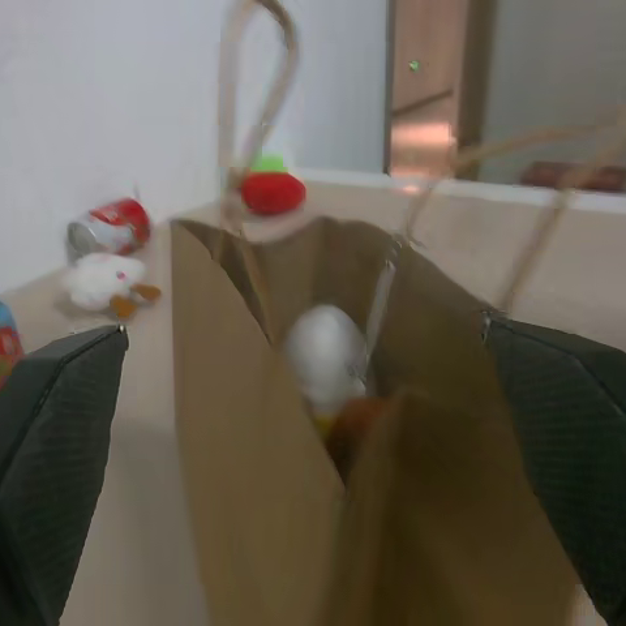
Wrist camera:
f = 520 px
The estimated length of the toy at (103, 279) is 0.091 m.
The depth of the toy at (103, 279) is 0.494 m.
